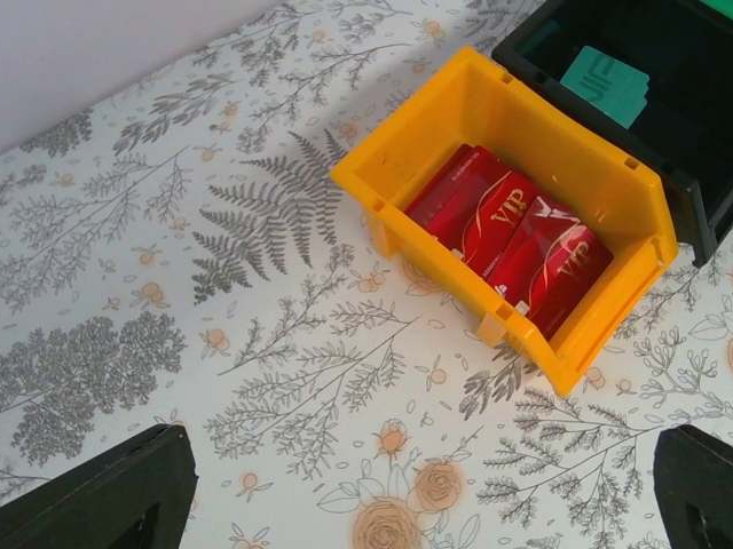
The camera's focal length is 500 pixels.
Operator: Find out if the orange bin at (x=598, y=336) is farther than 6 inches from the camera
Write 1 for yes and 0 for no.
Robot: 1
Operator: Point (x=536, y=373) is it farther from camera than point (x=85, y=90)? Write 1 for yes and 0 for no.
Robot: 0
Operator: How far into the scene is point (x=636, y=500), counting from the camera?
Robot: 10.9 inches.
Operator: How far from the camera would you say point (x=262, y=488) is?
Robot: 12.1 inches.
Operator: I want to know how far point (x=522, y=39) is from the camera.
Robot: 11.5 inches.
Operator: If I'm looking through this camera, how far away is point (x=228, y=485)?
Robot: 12.2 inches.
